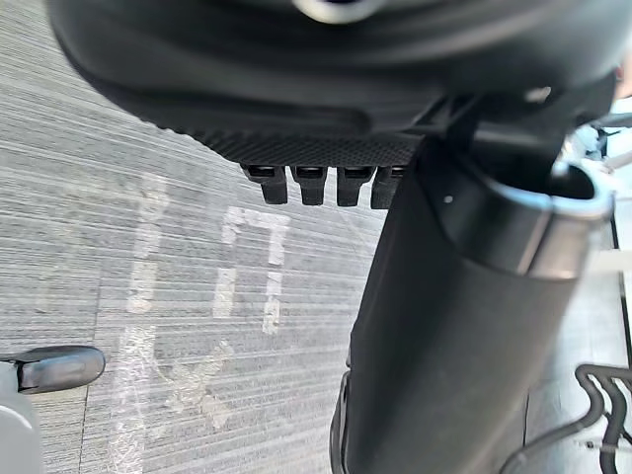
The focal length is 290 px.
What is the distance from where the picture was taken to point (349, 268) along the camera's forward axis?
0.889 meters

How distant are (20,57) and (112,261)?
359mm

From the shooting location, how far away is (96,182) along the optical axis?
1.678 feet

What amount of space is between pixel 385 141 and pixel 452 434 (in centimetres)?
5.8

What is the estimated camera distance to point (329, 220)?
2.815ft

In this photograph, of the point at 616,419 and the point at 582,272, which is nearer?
the point at 582,272

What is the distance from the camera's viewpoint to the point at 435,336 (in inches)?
1.93

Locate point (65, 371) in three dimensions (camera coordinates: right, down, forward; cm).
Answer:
(-42.3, 19.2, 46.2)

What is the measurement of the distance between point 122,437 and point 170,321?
0.688 ft

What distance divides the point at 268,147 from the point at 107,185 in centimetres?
59.3

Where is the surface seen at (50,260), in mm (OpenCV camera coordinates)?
(-447, 15, 464)

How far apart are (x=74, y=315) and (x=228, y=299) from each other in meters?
0.260

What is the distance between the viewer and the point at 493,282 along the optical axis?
0.044m

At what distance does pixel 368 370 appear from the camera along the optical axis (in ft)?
0.198

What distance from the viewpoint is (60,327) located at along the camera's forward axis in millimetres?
465

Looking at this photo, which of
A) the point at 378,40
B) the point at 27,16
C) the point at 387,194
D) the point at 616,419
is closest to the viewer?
the point at 378,40

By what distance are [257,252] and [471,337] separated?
2.260 ft

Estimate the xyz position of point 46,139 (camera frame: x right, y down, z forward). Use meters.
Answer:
(-0.466, -0.182, 0.474)

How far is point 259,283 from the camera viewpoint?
2.307 ft

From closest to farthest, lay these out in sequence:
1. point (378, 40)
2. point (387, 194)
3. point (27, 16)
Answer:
point (378, 40), point (387, 194), point (27, 16)

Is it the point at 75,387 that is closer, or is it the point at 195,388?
the point at 75,387

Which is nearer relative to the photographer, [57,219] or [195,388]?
[57,219]

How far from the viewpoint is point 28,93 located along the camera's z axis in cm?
46.2
